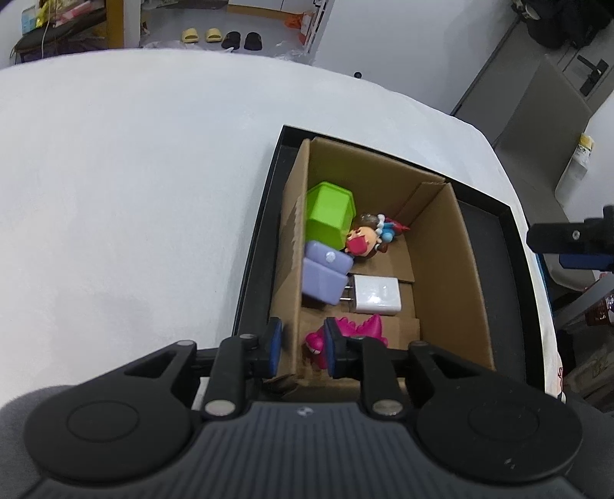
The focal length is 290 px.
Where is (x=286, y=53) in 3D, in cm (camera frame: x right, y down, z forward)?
(-9.0, -100.1, 115.9)

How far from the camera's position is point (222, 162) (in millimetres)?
330

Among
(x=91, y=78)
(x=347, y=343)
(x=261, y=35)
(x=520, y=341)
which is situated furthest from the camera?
(x=261, y=35)

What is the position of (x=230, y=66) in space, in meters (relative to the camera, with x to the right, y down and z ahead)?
(-0.146, -0.371, 0.462)

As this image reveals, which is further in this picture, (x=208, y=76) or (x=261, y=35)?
(x=261, y=35)

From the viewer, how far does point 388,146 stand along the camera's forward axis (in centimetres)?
44.6

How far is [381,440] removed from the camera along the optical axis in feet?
0.157

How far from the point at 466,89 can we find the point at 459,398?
6.178 feet

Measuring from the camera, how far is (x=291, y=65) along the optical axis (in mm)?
516

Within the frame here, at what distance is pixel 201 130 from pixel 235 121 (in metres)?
0.054

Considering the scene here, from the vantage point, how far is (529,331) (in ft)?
1.058

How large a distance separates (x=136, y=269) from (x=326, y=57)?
152.8 cm

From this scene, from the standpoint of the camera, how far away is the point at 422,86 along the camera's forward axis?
53.62 inches

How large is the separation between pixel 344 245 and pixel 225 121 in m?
0.263

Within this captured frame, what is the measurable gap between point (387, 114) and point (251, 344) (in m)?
0.545

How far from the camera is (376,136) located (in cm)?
45.0

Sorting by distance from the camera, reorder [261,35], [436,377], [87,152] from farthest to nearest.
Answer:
[261,35] > [87,152] > [436,377]

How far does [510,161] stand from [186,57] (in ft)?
3.024

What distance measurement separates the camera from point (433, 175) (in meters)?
0.263

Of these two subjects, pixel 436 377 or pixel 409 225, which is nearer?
pixel 436 377

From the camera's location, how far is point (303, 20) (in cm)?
155.8

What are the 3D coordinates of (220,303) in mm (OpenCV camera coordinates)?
(-76, 43, 247)

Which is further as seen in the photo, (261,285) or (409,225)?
(409,225)
